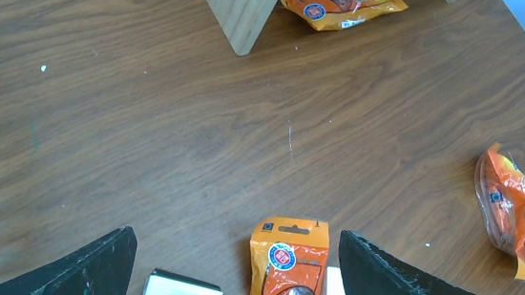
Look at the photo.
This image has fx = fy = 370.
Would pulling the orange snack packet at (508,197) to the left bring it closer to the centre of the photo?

Yes

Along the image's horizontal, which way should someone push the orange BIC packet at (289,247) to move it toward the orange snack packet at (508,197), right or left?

Right

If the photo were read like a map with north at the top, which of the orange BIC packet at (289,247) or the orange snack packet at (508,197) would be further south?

The orange BIC packet

